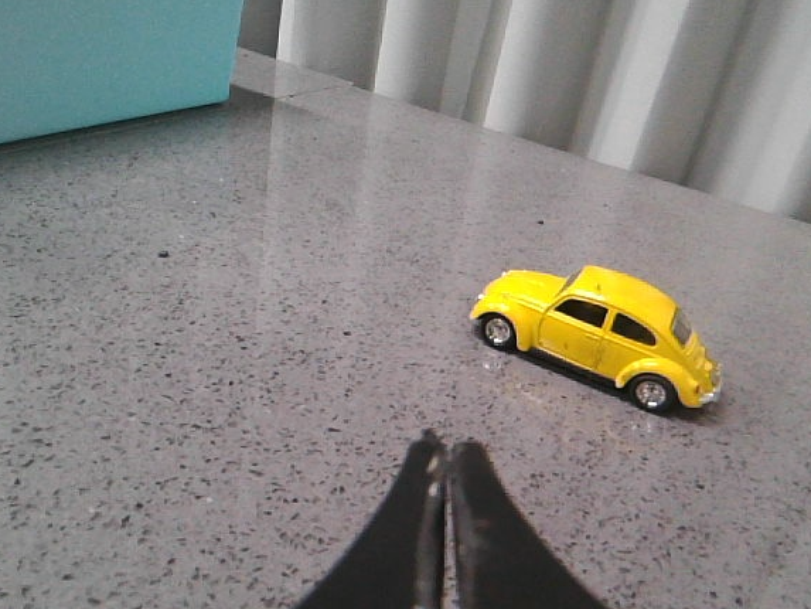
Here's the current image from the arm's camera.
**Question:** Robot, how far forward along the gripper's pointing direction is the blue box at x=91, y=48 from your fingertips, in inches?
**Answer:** 13.6 in

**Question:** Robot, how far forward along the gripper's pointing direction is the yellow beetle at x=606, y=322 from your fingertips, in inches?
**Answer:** 6.4 in

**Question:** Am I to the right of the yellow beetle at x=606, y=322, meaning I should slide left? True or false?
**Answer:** False

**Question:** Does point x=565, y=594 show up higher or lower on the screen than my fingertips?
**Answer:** Lower

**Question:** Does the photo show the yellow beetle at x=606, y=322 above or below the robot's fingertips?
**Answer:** Above

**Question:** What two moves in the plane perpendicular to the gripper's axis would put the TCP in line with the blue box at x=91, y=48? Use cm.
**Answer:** Left by 20.8 cm; up by 6.4 cm

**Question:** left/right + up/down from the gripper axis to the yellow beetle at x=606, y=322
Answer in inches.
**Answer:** Right by 2.6 in; down by 1.5 in

